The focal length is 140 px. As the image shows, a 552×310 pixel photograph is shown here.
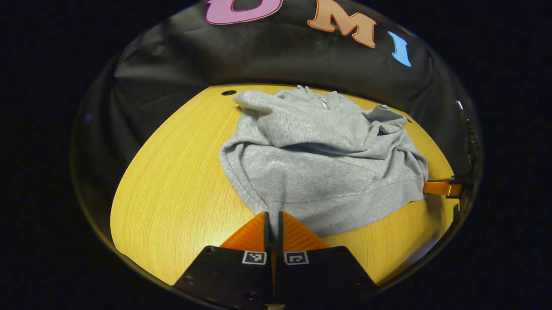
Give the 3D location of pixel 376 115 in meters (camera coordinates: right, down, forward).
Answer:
(0.232, -0.110, 0.241)

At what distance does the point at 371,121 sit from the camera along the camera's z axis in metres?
0.270

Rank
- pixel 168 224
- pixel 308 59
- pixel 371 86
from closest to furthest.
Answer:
pixel 168 224
pixel 308 59
pixel 371 86

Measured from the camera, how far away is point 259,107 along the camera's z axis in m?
0.213

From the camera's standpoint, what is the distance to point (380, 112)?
0.737ft

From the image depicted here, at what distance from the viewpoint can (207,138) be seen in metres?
0.239

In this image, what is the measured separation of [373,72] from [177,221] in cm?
81.2

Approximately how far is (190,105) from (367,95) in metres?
0.747

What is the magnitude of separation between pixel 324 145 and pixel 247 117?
0.510 ft

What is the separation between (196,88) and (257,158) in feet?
1.584

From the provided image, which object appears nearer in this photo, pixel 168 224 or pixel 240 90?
pixel 168 224

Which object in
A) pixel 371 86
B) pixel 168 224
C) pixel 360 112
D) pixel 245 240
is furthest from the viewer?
pixel 371 86

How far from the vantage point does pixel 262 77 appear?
441 mm

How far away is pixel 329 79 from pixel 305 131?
0.447 m

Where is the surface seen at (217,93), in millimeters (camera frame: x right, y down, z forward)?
(-204, -255, 409)

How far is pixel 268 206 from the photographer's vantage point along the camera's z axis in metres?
0.146

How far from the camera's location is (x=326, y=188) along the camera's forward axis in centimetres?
16.6

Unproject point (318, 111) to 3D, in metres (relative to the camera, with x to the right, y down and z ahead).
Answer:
(0.104, -0.129, 0.311)

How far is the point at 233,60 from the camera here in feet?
1.164

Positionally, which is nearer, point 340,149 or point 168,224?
point 168,224

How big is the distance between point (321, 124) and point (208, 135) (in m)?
0.209

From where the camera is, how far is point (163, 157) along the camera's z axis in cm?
19.9

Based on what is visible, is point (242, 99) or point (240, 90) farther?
point (240, 90)
